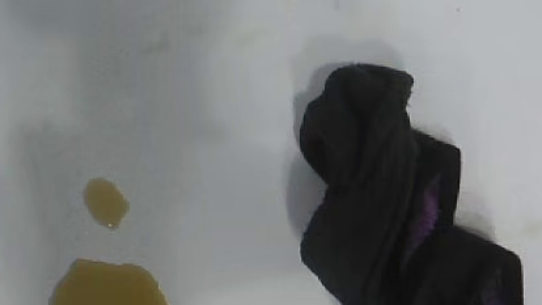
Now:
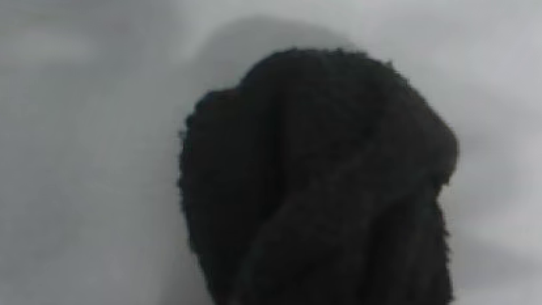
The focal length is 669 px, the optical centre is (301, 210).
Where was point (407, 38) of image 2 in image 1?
[243, 227]
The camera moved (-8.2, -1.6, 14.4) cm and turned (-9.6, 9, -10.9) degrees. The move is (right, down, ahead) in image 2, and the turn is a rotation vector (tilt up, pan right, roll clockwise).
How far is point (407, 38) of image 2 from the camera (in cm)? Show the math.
Same point in image 1: (243, 227)
Lens distortion: small
Without the rotation = (243, 227) rotated by (9.6, -9, 10.9) degrees = (143, 92)
Parallax in x = 143 - 407 = -264 px
Pixels from centre = 143 - 301 = -158 px
Depth = (focal length * move right - pixels from centre * move ahead) / parallax = (669 * (-8.2) - (-158) * 14.4) / (-264) = (-5485.8 - (-2275.2)) / (-264) = -3210.6 / (-264) = 12.2 cm
